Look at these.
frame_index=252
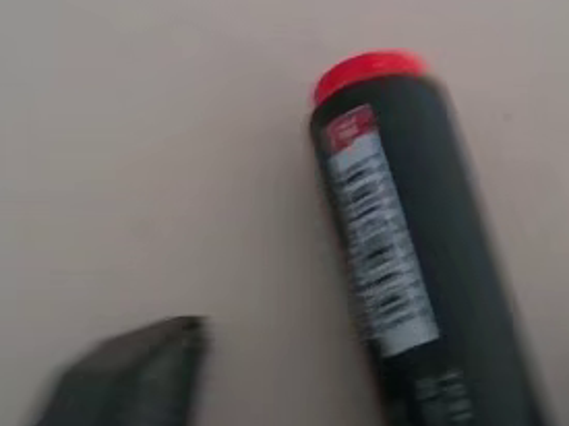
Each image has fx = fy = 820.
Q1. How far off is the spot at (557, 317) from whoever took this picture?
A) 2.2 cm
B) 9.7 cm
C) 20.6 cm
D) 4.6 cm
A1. B

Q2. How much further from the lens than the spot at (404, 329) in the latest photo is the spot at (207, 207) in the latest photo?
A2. 2.2 cm.

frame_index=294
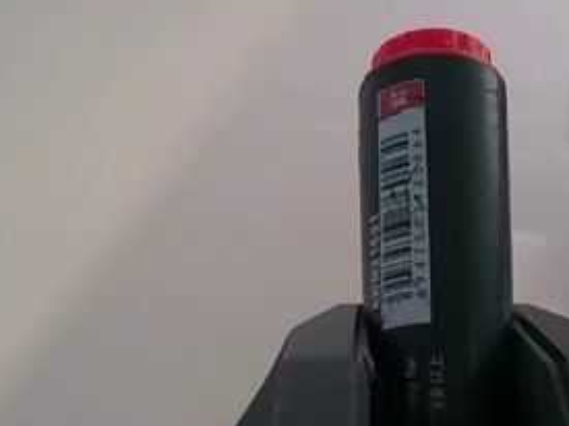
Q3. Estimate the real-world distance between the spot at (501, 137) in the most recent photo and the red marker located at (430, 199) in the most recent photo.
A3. 1.5 cm.

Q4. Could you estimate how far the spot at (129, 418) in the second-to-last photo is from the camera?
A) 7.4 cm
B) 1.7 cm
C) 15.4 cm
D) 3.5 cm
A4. A

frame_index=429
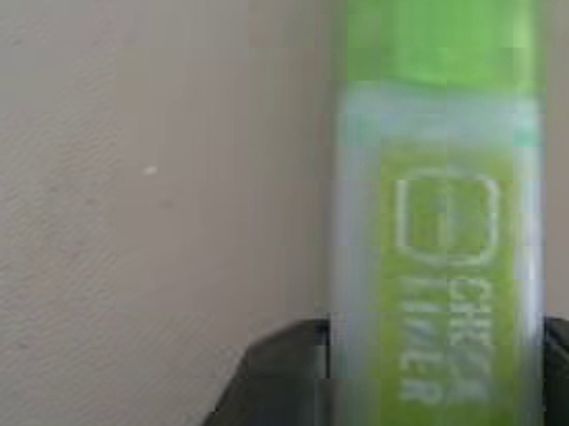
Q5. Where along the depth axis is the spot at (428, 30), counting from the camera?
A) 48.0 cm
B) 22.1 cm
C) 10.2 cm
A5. C

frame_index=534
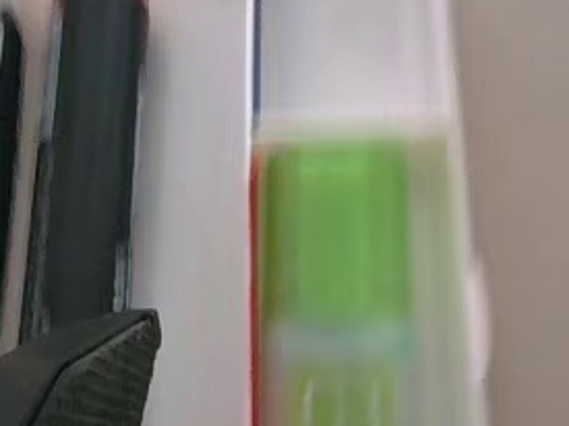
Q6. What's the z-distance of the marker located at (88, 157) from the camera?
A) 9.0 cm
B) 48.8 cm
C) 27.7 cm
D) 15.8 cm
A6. D

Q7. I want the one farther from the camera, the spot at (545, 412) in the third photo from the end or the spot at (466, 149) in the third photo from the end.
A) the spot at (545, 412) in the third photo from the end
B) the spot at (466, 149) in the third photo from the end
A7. B

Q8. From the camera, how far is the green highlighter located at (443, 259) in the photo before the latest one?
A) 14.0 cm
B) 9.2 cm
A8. B

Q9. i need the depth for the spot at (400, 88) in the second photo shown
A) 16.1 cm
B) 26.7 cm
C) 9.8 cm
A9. C

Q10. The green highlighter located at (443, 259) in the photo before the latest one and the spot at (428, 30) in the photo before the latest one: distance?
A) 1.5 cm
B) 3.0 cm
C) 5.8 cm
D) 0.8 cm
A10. B

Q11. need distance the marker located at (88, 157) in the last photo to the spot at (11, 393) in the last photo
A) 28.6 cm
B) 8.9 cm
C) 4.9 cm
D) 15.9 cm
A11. B

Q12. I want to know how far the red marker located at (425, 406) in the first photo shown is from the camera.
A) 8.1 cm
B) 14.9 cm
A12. A

